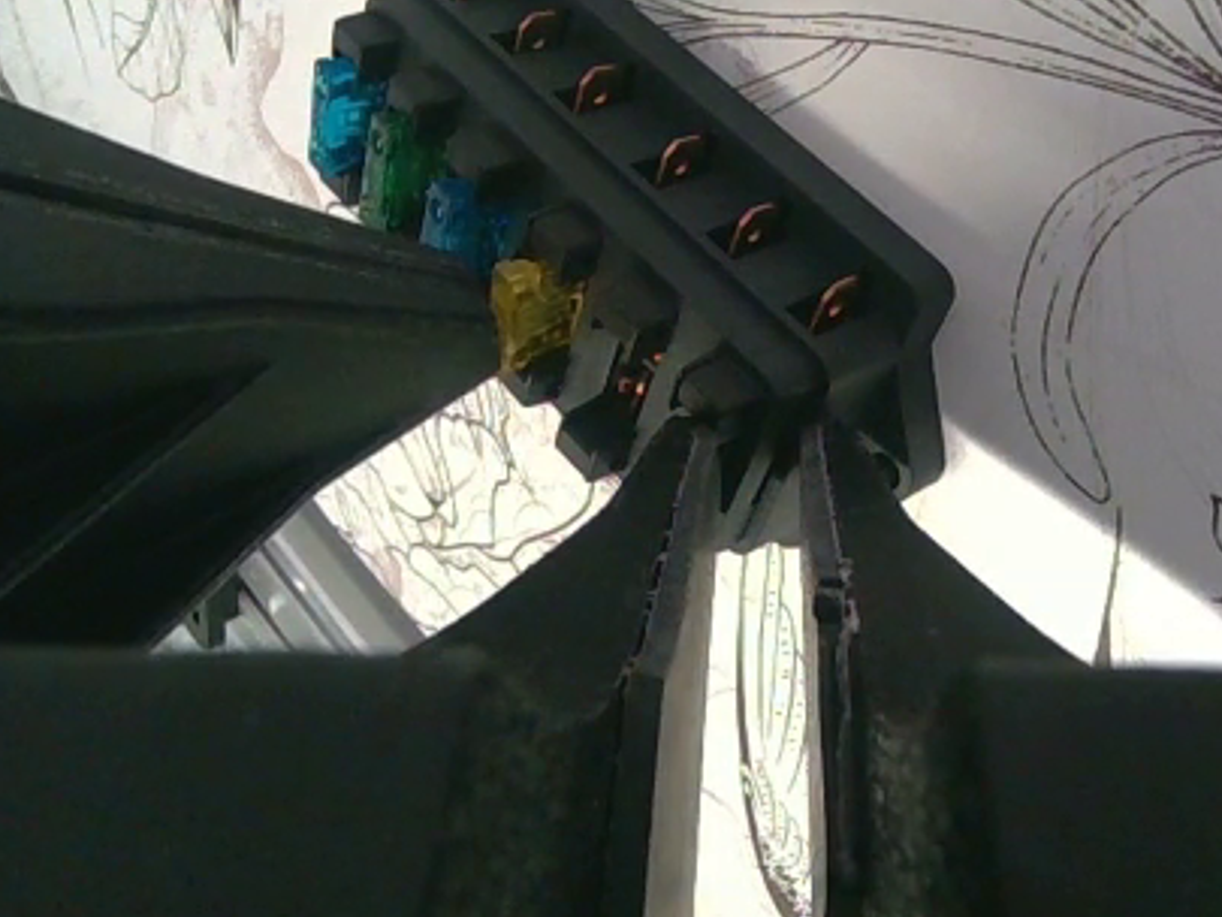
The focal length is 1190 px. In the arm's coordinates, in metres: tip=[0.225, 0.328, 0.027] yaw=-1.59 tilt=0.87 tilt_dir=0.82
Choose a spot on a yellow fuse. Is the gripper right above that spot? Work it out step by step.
Yellow fuse: at (532, 306)
Going straight down, the gripper lands at: (853, 388)
Gap right in the picture ≈ -0.025 m
Gap up in the picture ≈ 0.016 m
Picture right, in the arm's axes = (cos(yaw), sin(yaw)) = (cos(-1.59), sin(-1.59)) = (-0.019, -1.000)
Picture up, in the arm's axes = (-sin(yaw), cos(yaw)) = (1.000, -0.019)
Move = gap right * picture right + gap up * picture up = -0.025 * (-0.019, -1.000) + 0.016 * (1.000, -0.019) = (0.016, 0.025) m
New position = tip + move = (0.225, 0.328) + (0.016, 0.025) = (0.241, 0.353) m
Distance to move = sqrt(0.016^2 + 0.025^2) = 0.030 m
Lined up (within 0.02 m)? 0.030 >= 0.02, so no
